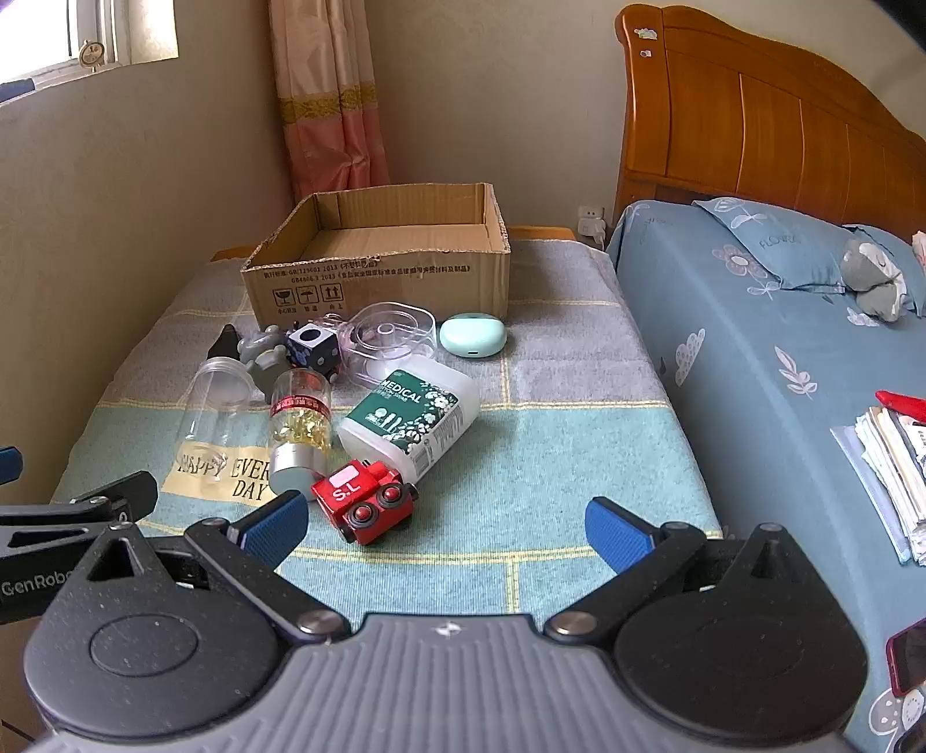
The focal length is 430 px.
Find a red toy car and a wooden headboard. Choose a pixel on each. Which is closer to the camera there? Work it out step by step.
Red toy car: pixel (364, 500), depth ≈ 25.5 cm
Wooden headboard: pixel (728, 110), depth ≈ 83.0 cm
Compare the depths: 25.5 < 83.0
Answer: red toy car
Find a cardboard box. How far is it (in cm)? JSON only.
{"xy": [387, 236], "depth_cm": 55.5}
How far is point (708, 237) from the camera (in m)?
0.864
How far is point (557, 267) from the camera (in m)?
0.506
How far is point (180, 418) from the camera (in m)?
0.344
